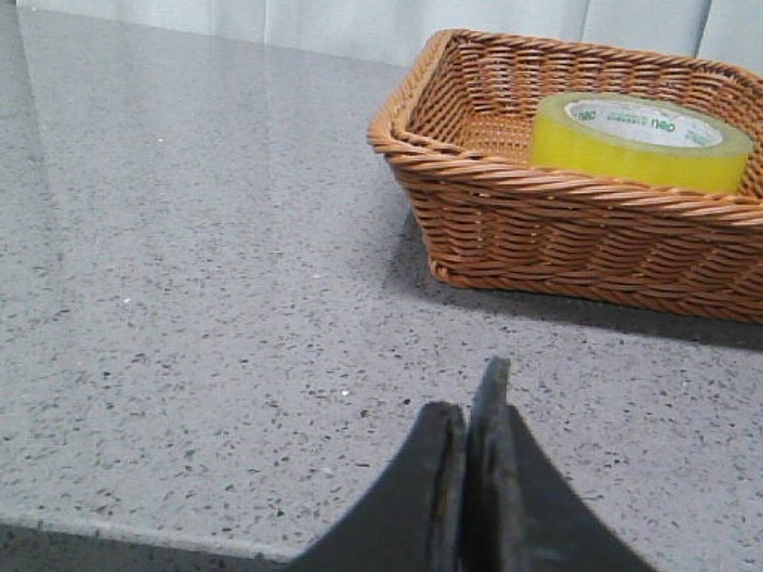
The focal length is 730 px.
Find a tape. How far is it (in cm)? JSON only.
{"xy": [588, 146], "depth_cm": 34.0}
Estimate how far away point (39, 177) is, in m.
0.373
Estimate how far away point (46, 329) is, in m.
0.257
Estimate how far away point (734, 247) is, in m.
0.286
